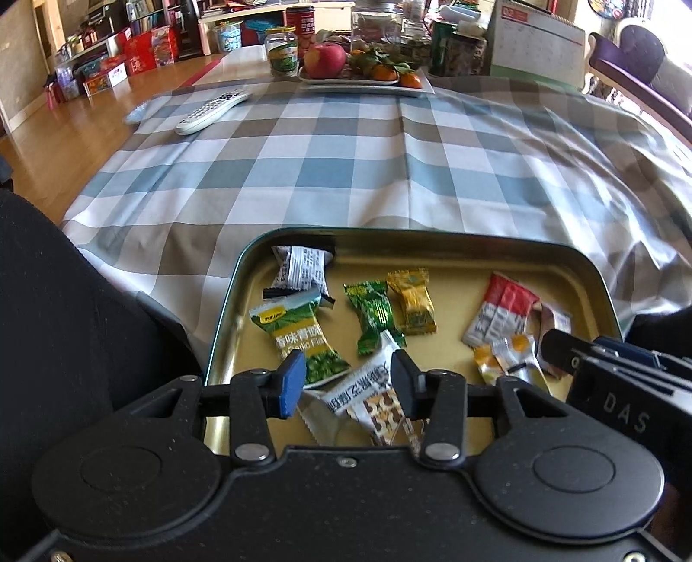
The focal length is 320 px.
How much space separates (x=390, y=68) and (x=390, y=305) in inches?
18.50

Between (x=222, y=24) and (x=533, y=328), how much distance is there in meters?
2.767

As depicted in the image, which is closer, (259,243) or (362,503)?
(362,503)

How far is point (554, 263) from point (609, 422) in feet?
0.694

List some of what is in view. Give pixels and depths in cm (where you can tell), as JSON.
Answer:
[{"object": "red-and-white packet", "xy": [502, 311], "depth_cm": 22.8}, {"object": "gold candy", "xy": [413, 303], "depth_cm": 22.5}, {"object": "green-rimmed tin", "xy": [433, 237], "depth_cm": 24.7}, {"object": "desk calendar", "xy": [536, 48], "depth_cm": 46.0}, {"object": "green pea packet", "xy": [303, 342]}, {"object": "green candy", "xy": [372, 314], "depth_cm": 22.2}]

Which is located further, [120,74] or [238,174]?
[120,74]

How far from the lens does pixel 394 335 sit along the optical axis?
220 millimetres

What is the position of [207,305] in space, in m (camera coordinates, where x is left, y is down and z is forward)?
(0.124, 0.020, 0.264)

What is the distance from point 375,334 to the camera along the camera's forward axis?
0.713ft

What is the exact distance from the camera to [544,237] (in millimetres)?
306

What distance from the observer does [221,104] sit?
0.460 m

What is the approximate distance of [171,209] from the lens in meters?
0.328

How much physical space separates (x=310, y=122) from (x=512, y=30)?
475 millimetres

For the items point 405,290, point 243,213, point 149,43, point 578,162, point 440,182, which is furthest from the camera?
point 149,43

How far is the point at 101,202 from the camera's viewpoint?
351 millimetres

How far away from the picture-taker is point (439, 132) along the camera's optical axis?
0.436 metres

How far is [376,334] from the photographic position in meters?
0.217

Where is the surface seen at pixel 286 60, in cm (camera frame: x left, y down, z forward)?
(13.4, -47.6, 56.6)
